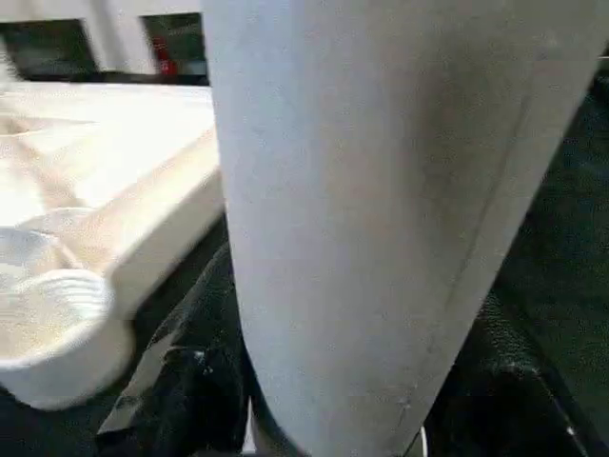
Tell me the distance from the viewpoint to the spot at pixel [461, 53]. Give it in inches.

Its depth is about 1.4 in.

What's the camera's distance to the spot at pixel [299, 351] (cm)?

6.2 cm, roughly.

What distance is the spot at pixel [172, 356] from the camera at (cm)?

The spot at pixel [172, 356] sits about 6.1 cm away.

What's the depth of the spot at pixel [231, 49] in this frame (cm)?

4.3 cm or so.

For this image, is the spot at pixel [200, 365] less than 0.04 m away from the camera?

No.

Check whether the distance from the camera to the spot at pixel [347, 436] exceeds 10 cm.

No.

